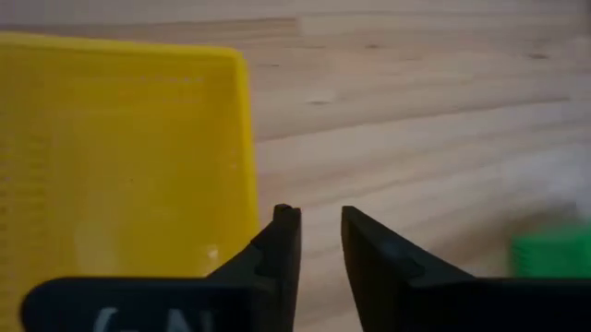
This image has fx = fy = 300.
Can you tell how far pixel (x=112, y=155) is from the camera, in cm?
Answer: 18.0
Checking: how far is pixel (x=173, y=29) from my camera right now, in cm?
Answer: 20.2
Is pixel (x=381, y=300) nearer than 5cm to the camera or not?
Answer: no
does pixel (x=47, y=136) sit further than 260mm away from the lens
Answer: no
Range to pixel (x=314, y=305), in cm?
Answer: 21.8
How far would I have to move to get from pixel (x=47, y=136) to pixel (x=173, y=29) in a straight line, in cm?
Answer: 10.2
